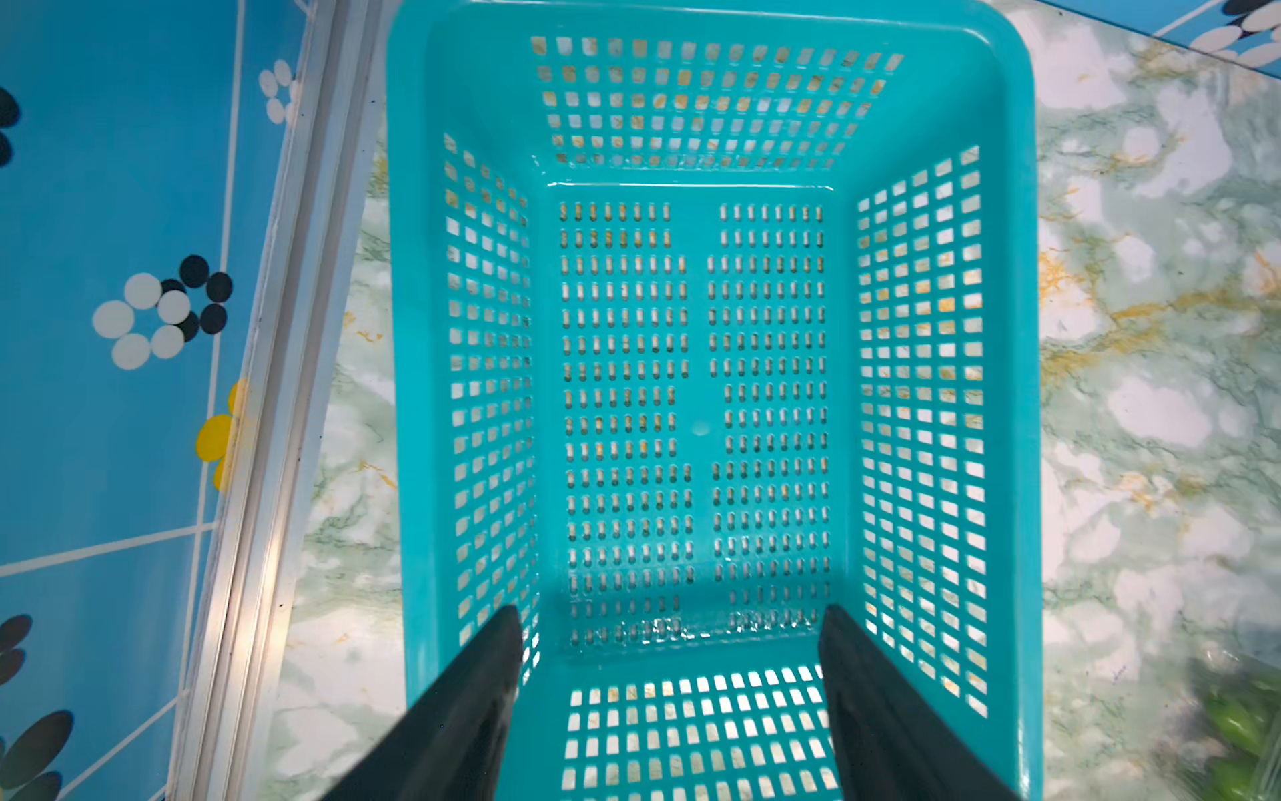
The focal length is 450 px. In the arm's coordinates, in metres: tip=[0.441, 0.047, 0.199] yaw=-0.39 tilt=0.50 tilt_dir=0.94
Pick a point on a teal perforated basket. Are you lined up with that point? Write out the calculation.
Teal perforated basket: at (714, 207)
Spot straight below the gripper: (620, 471)
Gap right in the picture: about 0.058 m
Gap up in the picture: about 0.154 m
Picture right, in the arm's axes = (cos(yaw), sin(yaw)) = (cos(-0.39), sin(-0.39)) = (0.925, -0.380)
Picture up, in the arm's axes = (-sin(yaw), cos(yaw)) = (0.380, 0.925)
Move = gap right * picture right + gap up * picture up = 0.058 * (0.925, -0.380) + 0.154 * (0.380, 0.925) = (0.112, 0.120) m
Goal = tip + move = (0.441, 0.047) + (0.112, 0.120) = (0.553, 0.167) m
Distance to move = sqrt(0.112^2 + 0.120^2) = 0.164 m
Lined up (within 0.02 m)? 0.164 >= 0.02, so no
